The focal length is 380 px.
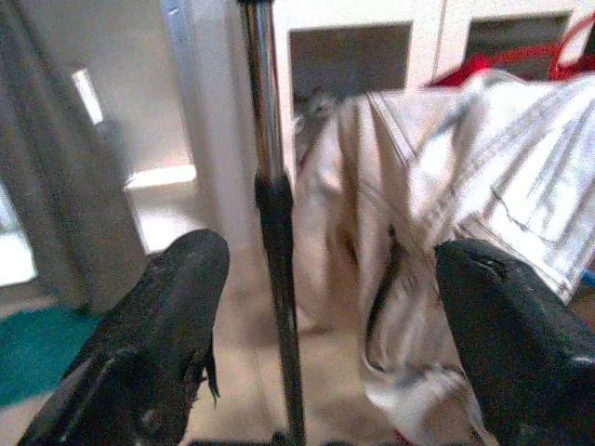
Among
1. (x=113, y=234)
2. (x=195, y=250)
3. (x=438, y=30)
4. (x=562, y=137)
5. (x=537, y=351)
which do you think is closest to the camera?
(x=537, y=351)

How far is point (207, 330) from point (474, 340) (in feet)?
0.19

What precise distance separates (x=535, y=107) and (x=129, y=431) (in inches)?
9.91

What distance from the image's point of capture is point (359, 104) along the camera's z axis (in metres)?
0.28

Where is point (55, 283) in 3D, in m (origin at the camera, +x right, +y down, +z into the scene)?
(-0.632, 0.148, 0.983)

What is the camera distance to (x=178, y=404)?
72 mm

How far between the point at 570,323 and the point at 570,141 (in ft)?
0.63

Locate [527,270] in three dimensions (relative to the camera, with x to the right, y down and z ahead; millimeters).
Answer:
(47, 9, 76)

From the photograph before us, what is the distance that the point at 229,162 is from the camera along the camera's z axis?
1057mm

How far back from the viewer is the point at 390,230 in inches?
10.96

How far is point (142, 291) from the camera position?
0.07 m

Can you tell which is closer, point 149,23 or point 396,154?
point 396,154

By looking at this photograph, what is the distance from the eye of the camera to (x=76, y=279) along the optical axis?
1.00m

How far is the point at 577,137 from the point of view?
20.8 cm

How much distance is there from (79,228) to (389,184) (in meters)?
0.90

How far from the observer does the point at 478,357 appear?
0.263 ft

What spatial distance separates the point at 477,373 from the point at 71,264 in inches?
43.06

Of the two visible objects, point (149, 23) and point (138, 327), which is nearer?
point (138, 327)

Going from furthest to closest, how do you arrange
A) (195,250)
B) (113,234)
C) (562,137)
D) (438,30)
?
(113,234)
(438,30)
(562,137)
(195,250)

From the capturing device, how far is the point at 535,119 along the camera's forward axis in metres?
0.22

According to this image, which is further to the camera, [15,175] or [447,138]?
[15,175]

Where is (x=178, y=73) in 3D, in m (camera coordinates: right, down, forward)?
(-0.311, -0.398, 0.975)

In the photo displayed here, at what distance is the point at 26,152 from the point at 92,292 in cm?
40.4
